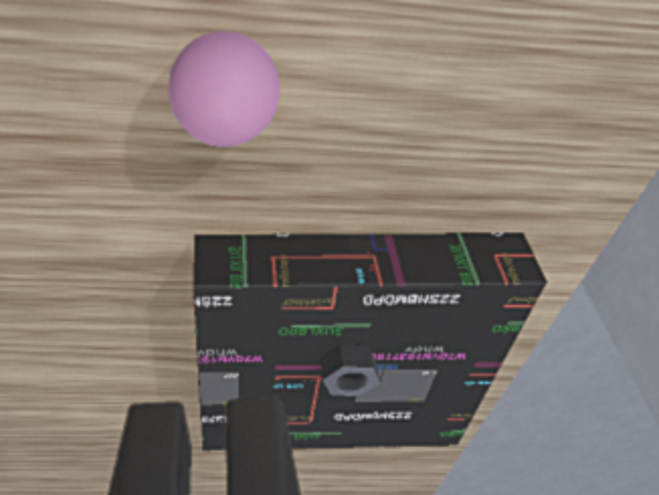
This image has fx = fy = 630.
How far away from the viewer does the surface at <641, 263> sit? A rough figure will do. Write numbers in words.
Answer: Seventy-nine centimetres.
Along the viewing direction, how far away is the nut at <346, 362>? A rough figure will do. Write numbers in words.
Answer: Thirty-one centimetres.
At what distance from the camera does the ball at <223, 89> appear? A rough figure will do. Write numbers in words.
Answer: Twenty centimetres.
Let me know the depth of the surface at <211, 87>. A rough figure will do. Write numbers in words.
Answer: Twenty centimetres.
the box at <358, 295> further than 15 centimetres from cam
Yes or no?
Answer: Yes.
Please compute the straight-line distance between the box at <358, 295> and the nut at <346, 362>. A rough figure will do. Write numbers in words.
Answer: Four centimetres.
